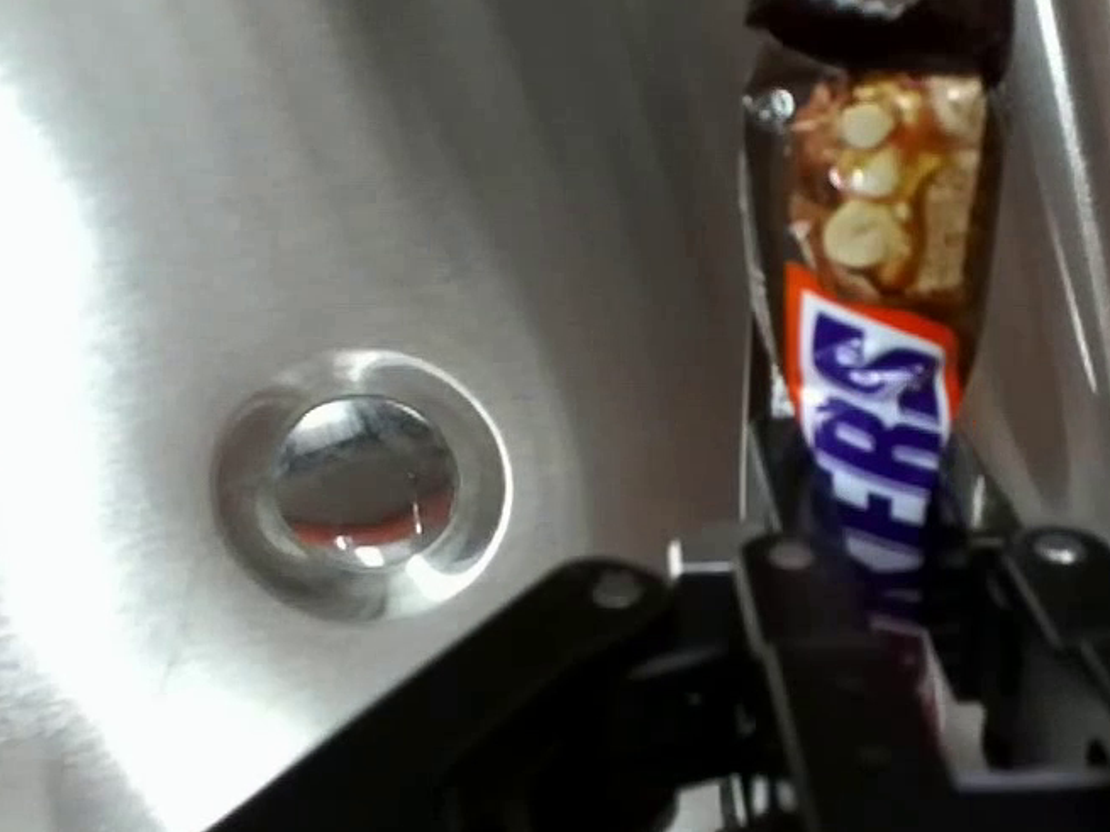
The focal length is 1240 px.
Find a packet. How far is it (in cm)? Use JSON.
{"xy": [871, 131], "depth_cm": 13.6}
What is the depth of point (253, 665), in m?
0.299
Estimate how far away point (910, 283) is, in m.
0.139
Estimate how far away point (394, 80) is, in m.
0.259
